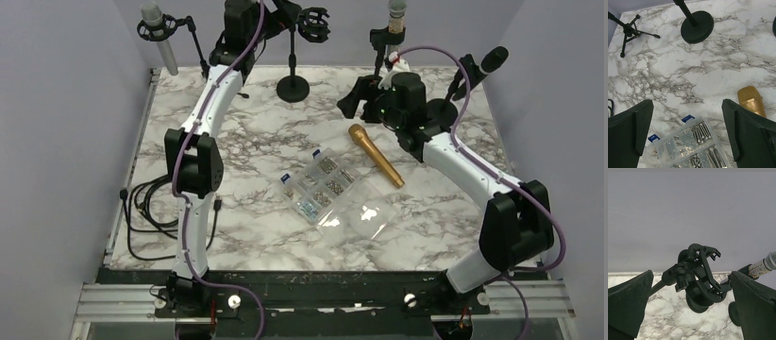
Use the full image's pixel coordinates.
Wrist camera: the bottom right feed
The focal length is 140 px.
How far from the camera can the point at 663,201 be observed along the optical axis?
0.23m

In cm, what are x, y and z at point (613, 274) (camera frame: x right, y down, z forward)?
(-22.4, 5.1, 39.8)

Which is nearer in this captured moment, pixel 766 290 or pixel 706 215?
pixel 766 290

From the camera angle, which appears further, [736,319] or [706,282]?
[736,319]

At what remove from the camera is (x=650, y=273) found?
5.57 inches

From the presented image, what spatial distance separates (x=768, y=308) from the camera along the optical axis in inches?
2.66

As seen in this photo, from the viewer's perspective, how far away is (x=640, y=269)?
1.427 ft

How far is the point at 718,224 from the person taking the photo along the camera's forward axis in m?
0.34

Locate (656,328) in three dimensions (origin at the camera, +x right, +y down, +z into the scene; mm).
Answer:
(-101, 209, 393)

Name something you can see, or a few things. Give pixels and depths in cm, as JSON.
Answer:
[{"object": "grey-headed microphone", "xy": [773, 261], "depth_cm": 33.1}]

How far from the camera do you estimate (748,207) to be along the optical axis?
307mm

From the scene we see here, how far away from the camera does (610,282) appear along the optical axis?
1.257 feet

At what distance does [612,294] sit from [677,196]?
0.19 meters

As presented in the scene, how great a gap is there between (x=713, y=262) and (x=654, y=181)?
0.42m

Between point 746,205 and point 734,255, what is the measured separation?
28.4 cm

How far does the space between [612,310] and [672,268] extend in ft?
0.39

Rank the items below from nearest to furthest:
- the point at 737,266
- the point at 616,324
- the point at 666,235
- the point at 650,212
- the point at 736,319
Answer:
the point at 616,324
the point at 650,212
the point at 666,235
the point at 736,319
the point at 737,266

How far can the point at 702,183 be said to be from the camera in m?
0.22
